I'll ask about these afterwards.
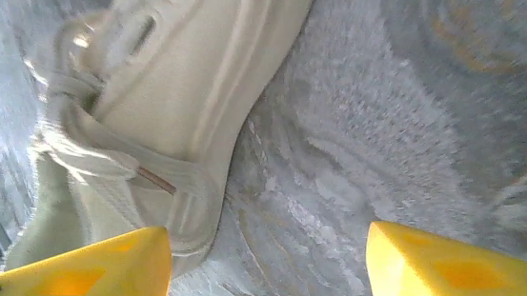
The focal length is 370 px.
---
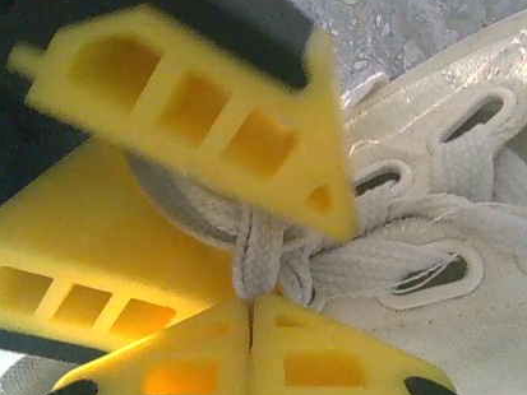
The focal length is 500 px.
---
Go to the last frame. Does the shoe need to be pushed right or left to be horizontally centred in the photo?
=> Left
